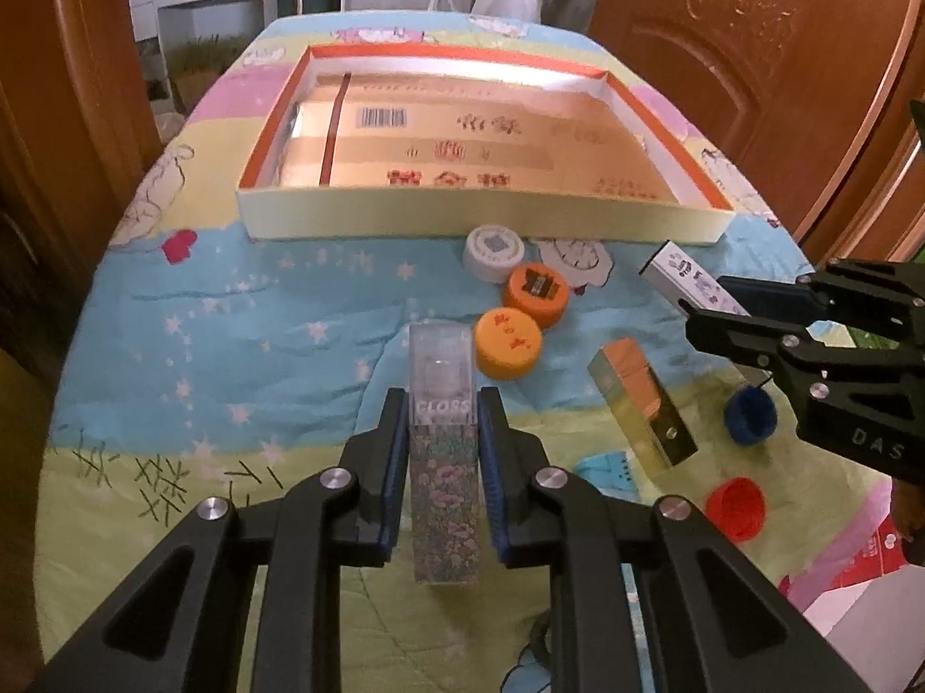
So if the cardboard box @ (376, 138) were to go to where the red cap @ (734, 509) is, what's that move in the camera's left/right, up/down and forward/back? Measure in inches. 6.8 in to the right / 7.9 in down / 5.2 in back
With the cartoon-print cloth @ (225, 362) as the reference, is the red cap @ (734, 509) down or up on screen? Down
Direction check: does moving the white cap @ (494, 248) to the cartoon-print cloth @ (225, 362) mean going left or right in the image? Left
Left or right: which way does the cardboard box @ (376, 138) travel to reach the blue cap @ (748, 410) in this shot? Right
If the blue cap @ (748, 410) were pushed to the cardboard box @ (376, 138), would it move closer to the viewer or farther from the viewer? Farther
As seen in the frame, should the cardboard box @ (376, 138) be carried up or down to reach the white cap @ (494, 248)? Down
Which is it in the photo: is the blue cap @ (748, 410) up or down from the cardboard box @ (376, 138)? Down
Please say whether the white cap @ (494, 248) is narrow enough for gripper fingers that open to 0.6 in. No
